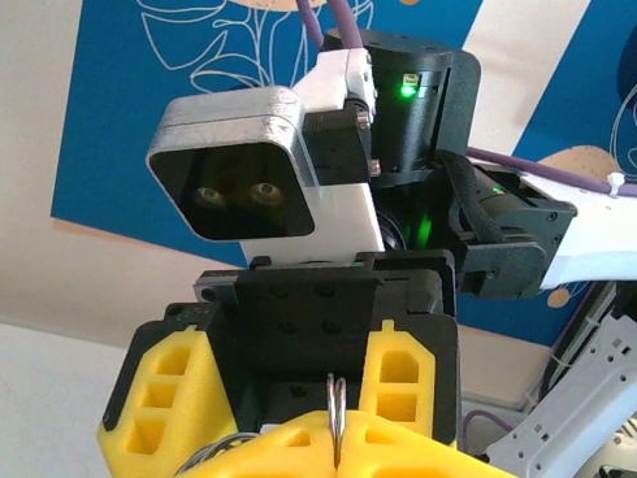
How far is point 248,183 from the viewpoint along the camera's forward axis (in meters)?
0.141

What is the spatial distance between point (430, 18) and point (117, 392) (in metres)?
0.563

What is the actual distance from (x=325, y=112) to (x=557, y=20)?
58.4cm

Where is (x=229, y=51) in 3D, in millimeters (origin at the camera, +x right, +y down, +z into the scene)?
(-101, -214, 587)

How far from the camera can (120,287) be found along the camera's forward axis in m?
0.706

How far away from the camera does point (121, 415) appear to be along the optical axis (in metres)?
0.146

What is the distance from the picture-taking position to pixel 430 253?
17.5 centimetres

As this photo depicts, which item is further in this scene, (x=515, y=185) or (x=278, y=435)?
(x=515, y=185)

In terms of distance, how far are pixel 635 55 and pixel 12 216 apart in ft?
2.643

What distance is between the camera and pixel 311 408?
0.629ft

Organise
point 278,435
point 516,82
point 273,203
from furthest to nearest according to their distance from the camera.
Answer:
point 516,82 → point 273,203 → point 278,435

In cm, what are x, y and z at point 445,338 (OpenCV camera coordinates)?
(3.5, 2.8, 14.1)

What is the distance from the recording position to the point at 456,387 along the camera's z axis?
0.130 meters

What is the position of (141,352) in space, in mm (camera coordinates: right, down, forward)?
(-56, 36, 161)

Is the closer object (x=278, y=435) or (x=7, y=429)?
(x=278, y=435)

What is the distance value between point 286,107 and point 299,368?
0.098 m

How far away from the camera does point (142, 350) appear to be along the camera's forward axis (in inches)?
6.35

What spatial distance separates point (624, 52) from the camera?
62.3 cm

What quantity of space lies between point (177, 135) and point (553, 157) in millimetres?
650

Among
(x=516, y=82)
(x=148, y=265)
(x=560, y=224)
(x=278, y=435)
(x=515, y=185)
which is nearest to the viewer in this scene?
(x=278, y=435)

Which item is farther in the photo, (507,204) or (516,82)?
(516,82)

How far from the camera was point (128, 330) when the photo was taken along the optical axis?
73.7 centimetres

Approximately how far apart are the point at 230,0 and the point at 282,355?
0.492 metres
